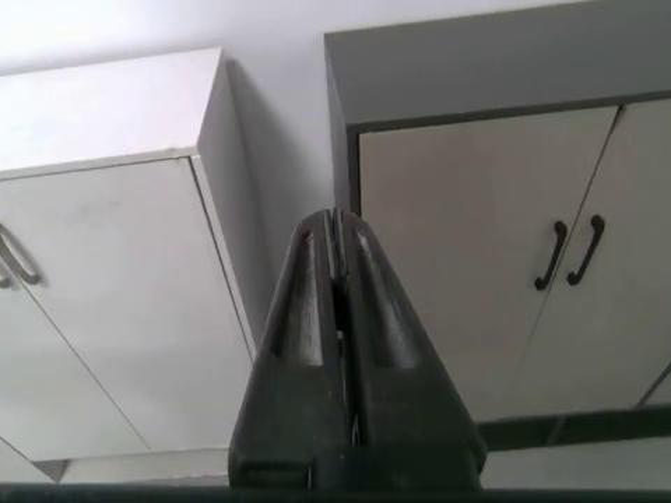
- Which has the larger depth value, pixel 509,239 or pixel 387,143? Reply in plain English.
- Looking at pixel 509,239 and pixel 387,143, the one further back is pixel 509,239.
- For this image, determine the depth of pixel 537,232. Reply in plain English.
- Looking through the camera, pixel 537,232 is about 670 millimetres away.
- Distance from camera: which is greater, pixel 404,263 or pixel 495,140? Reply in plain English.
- Checking pixel 404,263 against pixel 495,140, the farther from the camera turns out to be pixel 404,263.
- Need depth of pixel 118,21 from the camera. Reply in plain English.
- The z-distance from the camera to pixel 118,21 is 613 millimetres.
